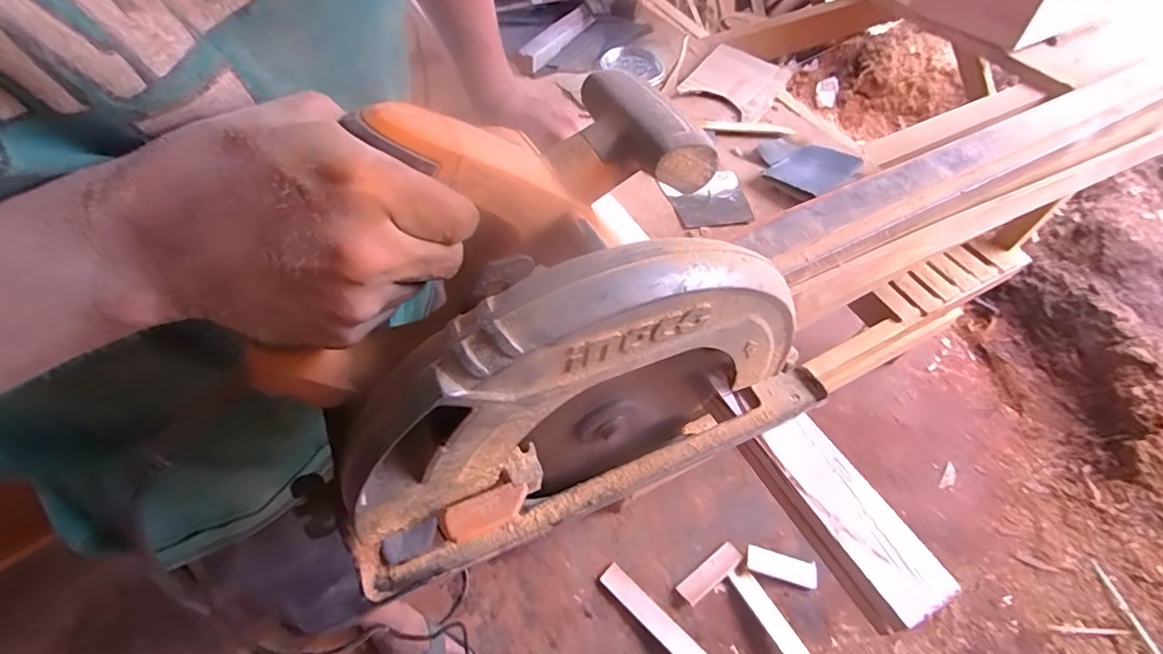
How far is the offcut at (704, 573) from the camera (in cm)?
104.5
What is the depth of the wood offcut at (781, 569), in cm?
105.3
